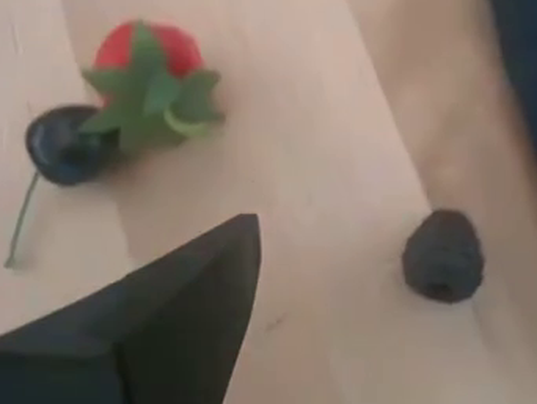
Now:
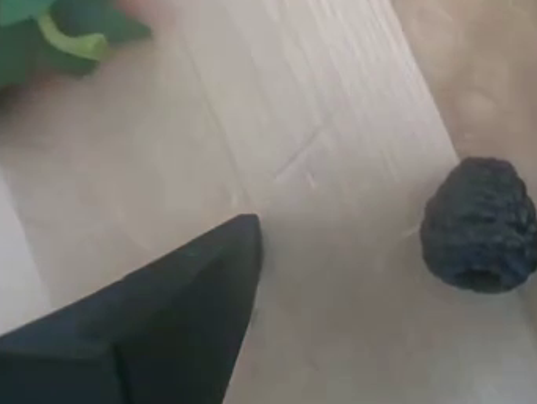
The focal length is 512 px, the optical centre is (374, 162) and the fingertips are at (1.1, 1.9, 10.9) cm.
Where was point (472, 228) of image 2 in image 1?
[437, 254]
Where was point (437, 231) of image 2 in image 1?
[413, 257]
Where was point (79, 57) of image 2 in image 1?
[179, 134]
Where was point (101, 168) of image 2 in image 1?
[184, 210]
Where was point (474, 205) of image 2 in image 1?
[440, 239]
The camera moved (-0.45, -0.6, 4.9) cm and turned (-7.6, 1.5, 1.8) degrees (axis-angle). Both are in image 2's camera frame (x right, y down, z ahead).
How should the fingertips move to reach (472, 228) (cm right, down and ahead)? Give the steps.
In image 1: (437, 254)
Lens distortion: small
Corrected for the turn = (437, 254) rotated by (7.6, -1.5, -1.8) degrees = (424, 183)
Shift in x = 424 − 472 = -48 px
Pixels from centre = 424 − 374 = 50 px
Depth = (focal length × move right − pixels from centre × move ahead) / shift = (512 × (-0.45) − 50 × 4.9) / (-48) = (-230.4 − 245) / (-48) = -475.4 / (-48) = 9.9 cm
Right of the camera = (x − centre x) × depth / focal length = (472 − 374) × 9.9 / 512 = 1.9 cm
Down from the camera = (y − centre y) × depth / focal length = (228 − 162) × 9.9 / 512 = 1.3 cm
From the fingertips = (right, down, depth) − fingertips = (1.9, 1.3, 9.9) − (1.1, 1.9, 10.9) = (0.8, -0.6, -1.0) cm
Between the fingers? yes
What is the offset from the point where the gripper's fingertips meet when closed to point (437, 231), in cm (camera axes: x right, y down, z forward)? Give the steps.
In image 1: (413, 257)
Lens distortion: small
Corrected for the turn = (413, 257) rotated by (7.6, -1.5, -1.8) degrees = (401, 187)
Shift in y = 187 − 231 = -44 px
Pixels from centre = 187 − 162 = 25 px
Depth = (focal length × move down − pixels from centre × move ahead) / shift = (512 × (-0.6) − 25 × 4.9) / (-44) = (-307.2 − 122.5) / (-44) = -429.7 / (-44) = 9.8 cm
Right of the camera = (x − centre x) × depth / focal length = (437 − 374) × 9.8 / 512 = 1.2 cm
Down from the camera = (y − centre y) × depth / focal length = (231 − 162) × 9.8 / 512 = 1.3 cm
From the fingertips = (right, down, depth) − fingertips = (1.2, 1.3, 9.8) − (1.1, 1.9, 10.9) = (0.1, -0.6, -1.1) cm
Between the fingers? yes
